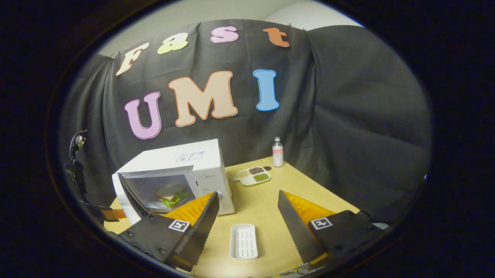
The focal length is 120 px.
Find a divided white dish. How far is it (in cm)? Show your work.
Pixel: (253, 175)
Edges: (237, 180), (268, 172)
Apparent size = sqrt((268 - 237)**2 + (180 - 172)**2) = 32 px
True size ~ 16.8 cm
Depth = focal length * true size / apparent size = 120 * 16.8 / 32 = 63.0 cm
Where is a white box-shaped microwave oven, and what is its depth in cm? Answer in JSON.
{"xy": [181, 170], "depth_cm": 30.2}
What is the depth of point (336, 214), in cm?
6.3
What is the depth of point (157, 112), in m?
0.54
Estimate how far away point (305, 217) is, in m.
0.08
